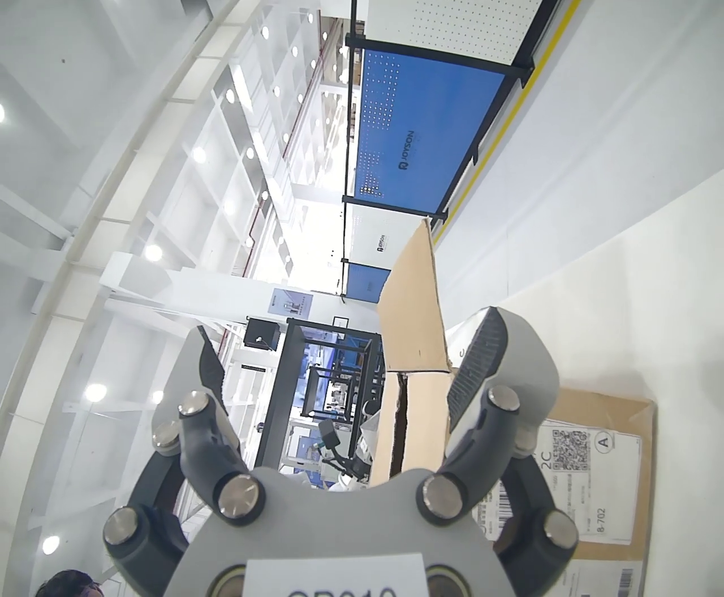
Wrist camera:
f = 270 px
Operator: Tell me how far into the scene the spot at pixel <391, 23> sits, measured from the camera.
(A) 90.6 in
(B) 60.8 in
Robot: B
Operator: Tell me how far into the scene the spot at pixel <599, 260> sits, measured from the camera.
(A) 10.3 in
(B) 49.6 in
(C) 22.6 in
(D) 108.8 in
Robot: A
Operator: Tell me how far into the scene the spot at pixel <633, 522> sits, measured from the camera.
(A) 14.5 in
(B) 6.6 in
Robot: B
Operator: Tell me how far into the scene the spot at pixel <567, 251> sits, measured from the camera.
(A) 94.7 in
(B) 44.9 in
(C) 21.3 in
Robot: B
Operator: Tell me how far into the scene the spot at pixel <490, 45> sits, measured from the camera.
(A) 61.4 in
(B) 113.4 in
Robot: A
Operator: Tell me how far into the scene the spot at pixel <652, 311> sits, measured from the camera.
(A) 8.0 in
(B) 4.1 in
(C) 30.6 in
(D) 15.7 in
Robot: A
